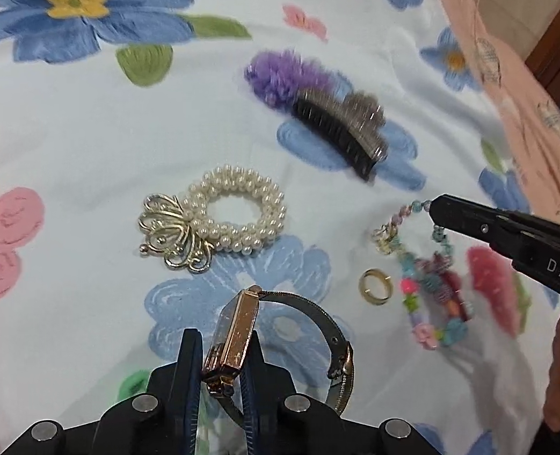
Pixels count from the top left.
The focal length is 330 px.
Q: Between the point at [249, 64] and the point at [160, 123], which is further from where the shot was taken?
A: The point at [249, 64], it's more distant.
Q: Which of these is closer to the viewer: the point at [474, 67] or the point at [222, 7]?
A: The point at [222, 7] is nearer.
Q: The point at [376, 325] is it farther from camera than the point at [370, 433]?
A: Yep
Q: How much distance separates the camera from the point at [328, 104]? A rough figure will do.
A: Depth: 265 millimeters.
